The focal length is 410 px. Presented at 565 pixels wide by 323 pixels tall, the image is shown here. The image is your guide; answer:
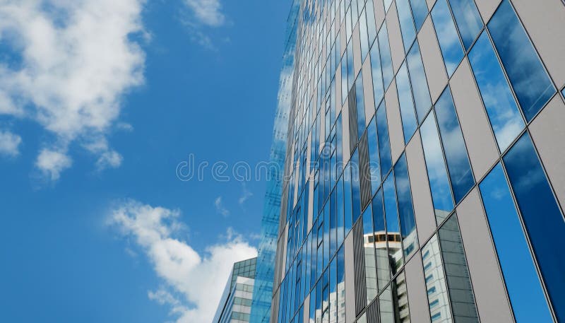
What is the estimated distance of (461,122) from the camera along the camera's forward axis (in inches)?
451

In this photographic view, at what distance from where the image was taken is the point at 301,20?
5297cm

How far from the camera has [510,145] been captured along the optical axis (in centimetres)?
935

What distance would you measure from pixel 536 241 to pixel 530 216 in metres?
0.54

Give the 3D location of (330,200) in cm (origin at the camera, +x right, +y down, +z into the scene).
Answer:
(273, 222, 2369)

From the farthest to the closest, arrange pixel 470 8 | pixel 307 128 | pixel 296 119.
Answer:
pixel 296 119, pixel 307 128, pixel 470 8

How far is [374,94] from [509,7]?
883 cm

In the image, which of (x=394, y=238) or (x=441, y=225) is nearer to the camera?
(x=441, y=225)

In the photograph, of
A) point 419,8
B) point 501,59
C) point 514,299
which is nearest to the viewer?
point 514,299

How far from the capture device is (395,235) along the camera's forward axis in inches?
567

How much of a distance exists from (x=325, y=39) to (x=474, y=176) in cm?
2603

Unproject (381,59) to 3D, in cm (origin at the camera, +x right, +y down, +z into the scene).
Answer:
(461, -476, 1922)

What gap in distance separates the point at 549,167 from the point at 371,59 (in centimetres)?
1364

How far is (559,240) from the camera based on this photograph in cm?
766

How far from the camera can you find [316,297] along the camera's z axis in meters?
22.3

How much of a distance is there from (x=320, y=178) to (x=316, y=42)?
55.1ft

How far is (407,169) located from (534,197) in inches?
232

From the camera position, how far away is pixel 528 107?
9180 millimetres

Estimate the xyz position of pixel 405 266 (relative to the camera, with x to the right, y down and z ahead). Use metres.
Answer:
(3.87, 3.32, 13.06)

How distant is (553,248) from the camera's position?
778 cm

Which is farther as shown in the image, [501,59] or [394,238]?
[394,238]

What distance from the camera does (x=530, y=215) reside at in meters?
8.52
